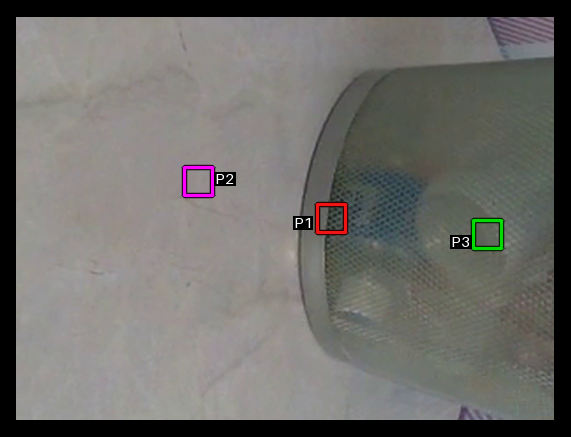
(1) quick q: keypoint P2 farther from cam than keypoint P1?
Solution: No
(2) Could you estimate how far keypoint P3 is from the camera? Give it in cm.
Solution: Approx. 38 centimetres
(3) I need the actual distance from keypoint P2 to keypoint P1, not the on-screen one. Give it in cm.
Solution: Approx. 11 centimetres
